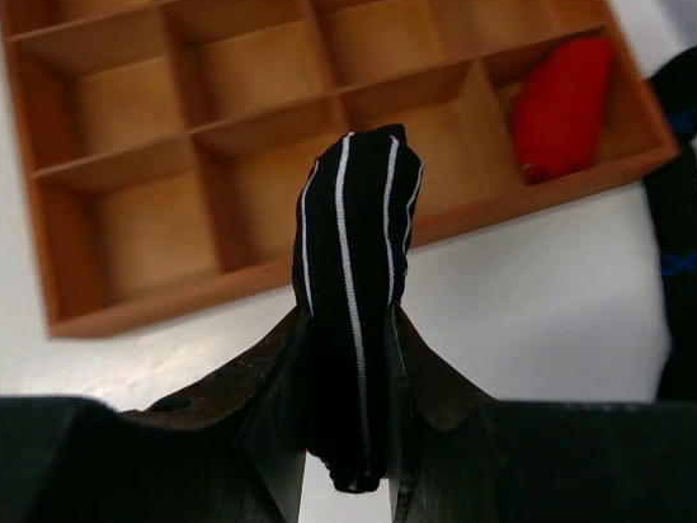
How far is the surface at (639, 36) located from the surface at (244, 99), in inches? 10.7 inches
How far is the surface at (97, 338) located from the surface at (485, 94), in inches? 10.2 inches
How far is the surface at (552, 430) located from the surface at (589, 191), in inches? 11.7 inches
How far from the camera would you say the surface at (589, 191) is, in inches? 11.6 inches
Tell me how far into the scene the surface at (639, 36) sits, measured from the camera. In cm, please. 33.1 centimetres
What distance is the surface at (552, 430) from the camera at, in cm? 3.3 centimetres
